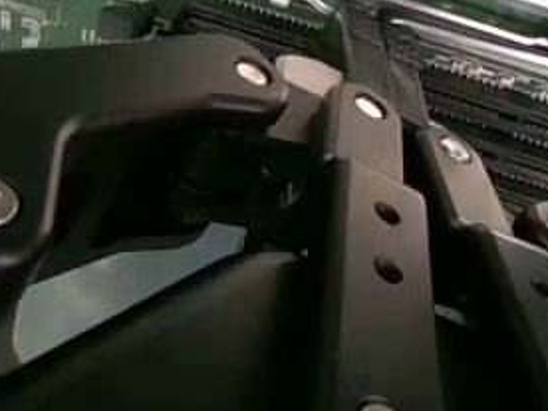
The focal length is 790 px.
Query: What is the depth value of the spot at (328,110) (mm)? Just the number.
Result: 112
Query: What's the length of the vector from the spot at (358,358) to the spot at (533,251) (mm)? Just the number.
Result: 40
Query: What's the camera's distance to the spot at (515,205) (mm)? Just the number.
Result: 170
Query: Please estimate how far the spot at (411,249) lies from the spot at (16,147). In mm, please. Just the number.
Result: 43
Query: How far does the spot at (358,358) lie from the point of view of this shot (mm)? Just the number.
Result: 71
Query: which of the spot at (533,251) and the spot at (410,396) does the camera see from farther away
Result: spot at (533,251)
